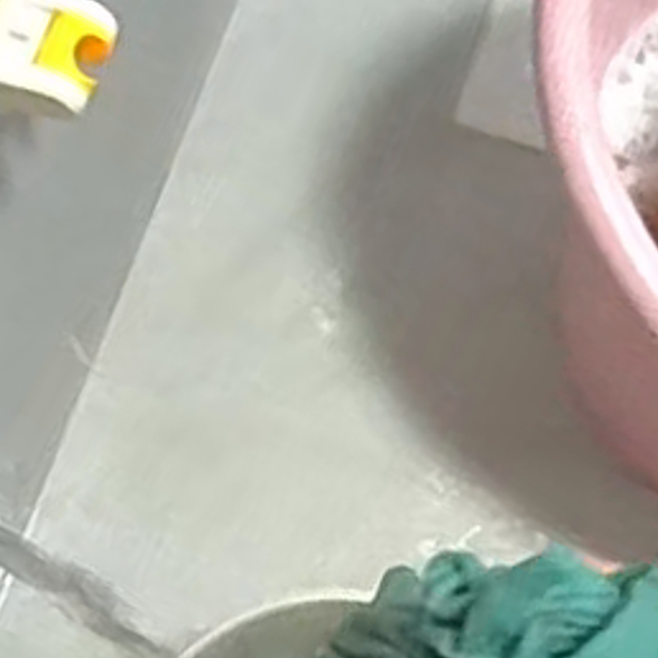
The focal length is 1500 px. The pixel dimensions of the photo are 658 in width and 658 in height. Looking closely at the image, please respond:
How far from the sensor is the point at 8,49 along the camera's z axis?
720 mm

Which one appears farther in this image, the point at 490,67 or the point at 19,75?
the point at 490,67

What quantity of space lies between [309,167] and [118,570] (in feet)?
1.164

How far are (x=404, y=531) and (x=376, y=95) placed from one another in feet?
1.199

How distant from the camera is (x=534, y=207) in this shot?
4.006 feet

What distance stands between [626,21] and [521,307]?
9.70 inches

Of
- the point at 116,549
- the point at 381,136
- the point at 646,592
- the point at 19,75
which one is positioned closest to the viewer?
the point at 646,592

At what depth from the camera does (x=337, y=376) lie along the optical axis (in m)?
1.134

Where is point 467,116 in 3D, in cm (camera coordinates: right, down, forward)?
(11.2, -17.3, 123.5)

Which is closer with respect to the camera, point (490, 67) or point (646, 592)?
point (646, 592)

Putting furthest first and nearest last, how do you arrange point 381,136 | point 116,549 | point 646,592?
point 381,136 > point 116,549 > point 646,592

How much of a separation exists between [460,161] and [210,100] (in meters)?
0.208

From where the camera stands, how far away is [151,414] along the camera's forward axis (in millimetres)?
1116

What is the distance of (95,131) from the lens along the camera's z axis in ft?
3.807

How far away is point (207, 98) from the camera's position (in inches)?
47.19

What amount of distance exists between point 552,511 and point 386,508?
12.3cm

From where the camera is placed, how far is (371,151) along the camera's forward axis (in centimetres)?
122.0

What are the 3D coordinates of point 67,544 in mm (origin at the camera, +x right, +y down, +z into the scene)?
(-193, 159, 1095)

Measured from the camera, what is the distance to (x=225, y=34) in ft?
4.002

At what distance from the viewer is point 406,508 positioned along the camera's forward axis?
109.4 centimetres

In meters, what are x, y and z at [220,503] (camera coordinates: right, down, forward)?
(-0.080, 0.129, 1.104)

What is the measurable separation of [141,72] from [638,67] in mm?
402
